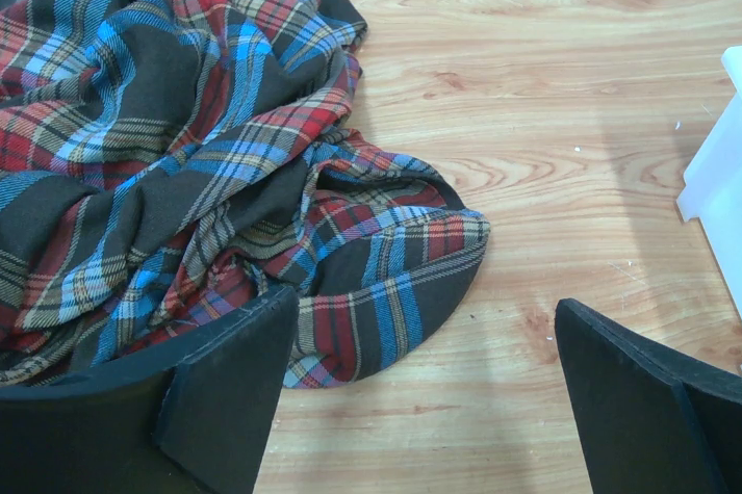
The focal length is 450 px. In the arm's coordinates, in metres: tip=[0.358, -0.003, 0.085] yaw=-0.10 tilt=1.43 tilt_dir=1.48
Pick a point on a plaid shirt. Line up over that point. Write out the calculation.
Plaid shirt: at (185, 189)
Spot straight below the gripper: (441, 369)
Offset right in the image ≈ -0.099 m
Offset up in the image ≈ 0.051 m
Image right, in the arm's axes = (cos(yaw), sin(yaw)) = (cos(-0.10), sin(-0.10)) = (0.995, -0.100)
Image up, in the arm's axes = (-sin(yaw), cos(yaw)) = (0.100, 0.995)
Move = offset right × image right + offset up × image up = -0.099 × (0.995, -0.100) + 0.051 × (0.100, 0.995) = (-0.093, 0.061) m
New position = tip + move = (0.358, -0.003) + (-0.093, 0.061) = (0.265, 0.058) m
Length of the move = √((-0.093)² + 0.061²) = 0.111 m
Already lined up (within 0.02 m)? 0.111 ≥ 0.02, so no
